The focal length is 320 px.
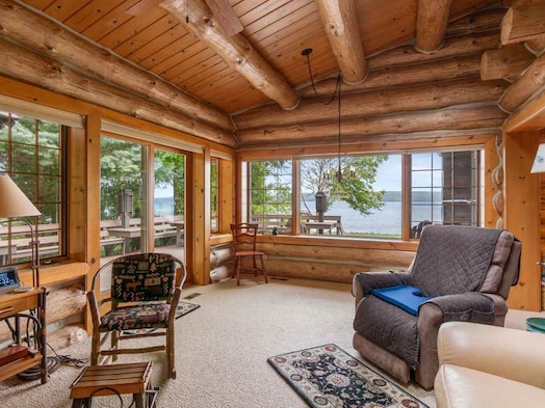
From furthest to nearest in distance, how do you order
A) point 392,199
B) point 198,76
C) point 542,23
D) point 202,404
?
point 392,199
point 198,76
point 542,23
point 202,404

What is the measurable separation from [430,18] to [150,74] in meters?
3.14

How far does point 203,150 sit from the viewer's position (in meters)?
4.73

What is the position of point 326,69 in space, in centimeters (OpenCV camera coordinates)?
(77, -197, 461)

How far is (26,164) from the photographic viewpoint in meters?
2.72

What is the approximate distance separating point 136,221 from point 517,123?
179 inches

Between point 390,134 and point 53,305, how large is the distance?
4547 millimetres

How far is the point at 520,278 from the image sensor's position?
394cm

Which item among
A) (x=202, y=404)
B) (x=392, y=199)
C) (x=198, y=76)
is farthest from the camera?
(x=392, y=199)

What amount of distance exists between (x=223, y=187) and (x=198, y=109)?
1.55 metres

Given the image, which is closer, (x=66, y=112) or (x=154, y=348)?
(x=154, y=348)

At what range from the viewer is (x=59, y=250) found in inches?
118

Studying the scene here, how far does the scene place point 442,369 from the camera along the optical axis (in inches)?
61.9

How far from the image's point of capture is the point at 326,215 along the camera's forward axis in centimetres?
586

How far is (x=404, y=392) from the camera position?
2191 millimetres

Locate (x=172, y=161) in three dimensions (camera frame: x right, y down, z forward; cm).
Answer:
(-147, -63, 453)

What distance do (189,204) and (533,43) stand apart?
4.36 m

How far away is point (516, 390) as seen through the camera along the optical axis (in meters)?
1.37

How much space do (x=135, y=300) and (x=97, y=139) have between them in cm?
164

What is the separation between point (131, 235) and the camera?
12.4 feet

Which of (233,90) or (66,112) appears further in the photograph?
(233,90)

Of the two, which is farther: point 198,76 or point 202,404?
point 198,76

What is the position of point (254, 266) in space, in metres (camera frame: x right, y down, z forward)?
(-0.33, 1.07, 5.45)
